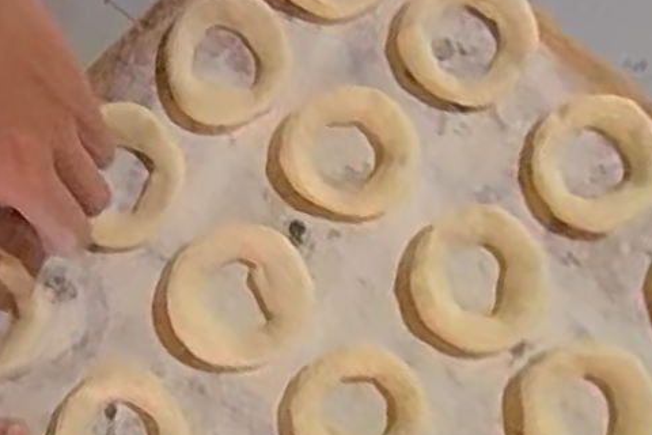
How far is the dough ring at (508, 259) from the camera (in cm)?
41.6
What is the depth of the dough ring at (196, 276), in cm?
41.8
